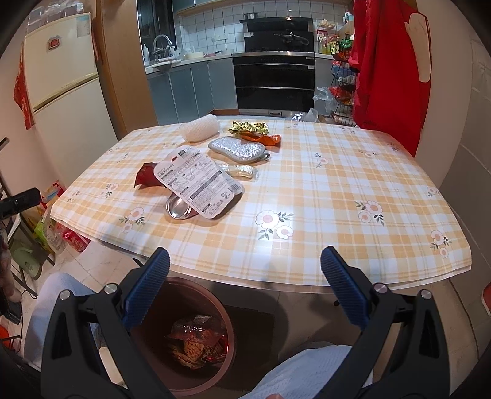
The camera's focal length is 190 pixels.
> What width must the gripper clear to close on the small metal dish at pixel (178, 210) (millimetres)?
I'd put it at 36 mm.
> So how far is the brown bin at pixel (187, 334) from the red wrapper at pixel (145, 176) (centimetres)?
Somewhere around 39.9 cm.
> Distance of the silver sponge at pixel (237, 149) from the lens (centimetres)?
Approximately 46.8 cm.
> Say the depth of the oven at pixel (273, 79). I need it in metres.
It's roughly 1.778 m from the lens.
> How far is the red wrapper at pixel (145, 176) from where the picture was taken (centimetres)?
Maybe 38.7 cm.
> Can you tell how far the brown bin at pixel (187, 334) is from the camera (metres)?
About 0.362 m.
